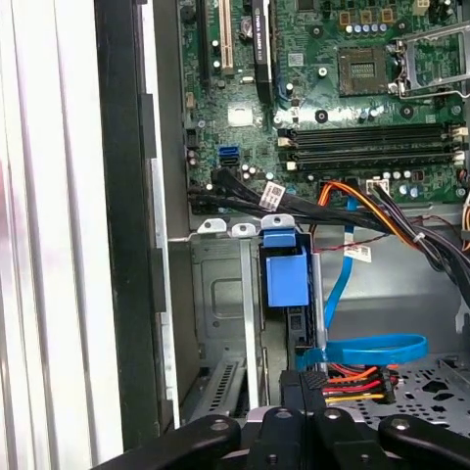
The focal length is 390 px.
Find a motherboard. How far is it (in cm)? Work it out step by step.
Position in the image: (299, 102)
Edges: (184, 101), (462, 101)
Apparent size = 462 - 184 = 278 px
True size ≈ 24.5 cm
Distance = focal length * true size / apparent size = 390 * 24.5 / 278 = 34.4 cm
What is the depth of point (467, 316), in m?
0.302
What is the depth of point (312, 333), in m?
0.214
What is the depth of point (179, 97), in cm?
33.5
